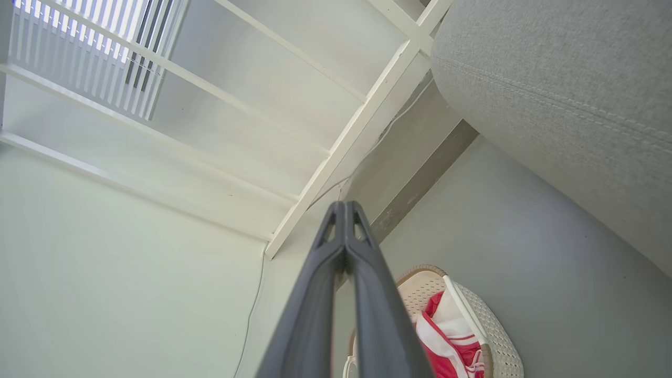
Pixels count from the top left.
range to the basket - 35 centimetres.
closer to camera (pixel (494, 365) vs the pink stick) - No pink stick visible.
